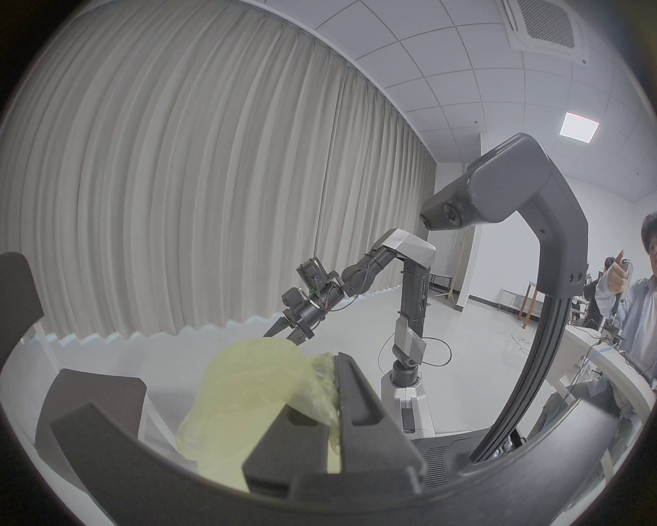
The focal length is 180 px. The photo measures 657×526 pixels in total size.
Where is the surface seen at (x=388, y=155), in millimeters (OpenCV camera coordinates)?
(843, -1552, 2220)

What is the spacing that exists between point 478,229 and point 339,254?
258.6 cm

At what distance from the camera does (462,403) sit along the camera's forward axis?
0.828 meters

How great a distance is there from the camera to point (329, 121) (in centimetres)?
142.3

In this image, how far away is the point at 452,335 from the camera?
1.673 metres

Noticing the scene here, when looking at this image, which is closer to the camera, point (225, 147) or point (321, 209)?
point (225, 147)

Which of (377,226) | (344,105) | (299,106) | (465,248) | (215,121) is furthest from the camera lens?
(465,248)

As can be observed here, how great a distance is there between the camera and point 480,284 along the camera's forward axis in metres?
2.887

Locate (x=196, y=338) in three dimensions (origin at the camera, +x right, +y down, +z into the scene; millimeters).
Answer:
(-988, 553, 1073)

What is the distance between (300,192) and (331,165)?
0.502 m

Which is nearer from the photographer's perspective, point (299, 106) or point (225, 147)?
point (225, 147)

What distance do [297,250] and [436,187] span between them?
12.600 ft

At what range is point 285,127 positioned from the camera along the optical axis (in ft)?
3.955

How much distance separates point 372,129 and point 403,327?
7.955 ft

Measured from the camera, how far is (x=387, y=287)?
310.8cm

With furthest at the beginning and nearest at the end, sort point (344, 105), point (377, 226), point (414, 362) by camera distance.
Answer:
point (377, 226) → point (344, 105) → point (414, 362)

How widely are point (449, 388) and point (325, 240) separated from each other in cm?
166.6

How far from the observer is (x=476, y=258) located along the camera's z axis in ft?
8.377

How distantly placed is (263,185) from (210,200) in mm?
412

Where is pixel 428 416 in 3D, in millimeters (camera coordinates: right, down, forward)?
(294, 450, 382)

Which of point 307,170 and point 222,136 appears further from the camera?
point 307,170

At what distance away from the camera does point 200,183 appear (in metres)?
0.937

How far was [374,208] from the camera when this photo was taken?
226.1cm
